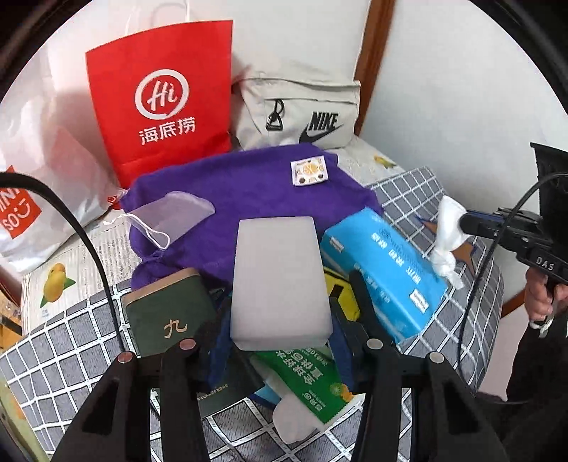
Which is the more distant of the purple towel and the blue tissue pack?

the purple towel

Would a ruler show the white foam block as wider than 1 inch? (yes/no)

yes

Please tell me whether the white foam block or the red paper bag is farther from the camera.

the red paper bag

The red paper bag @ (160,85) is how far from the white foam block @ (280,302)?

13.3 inches

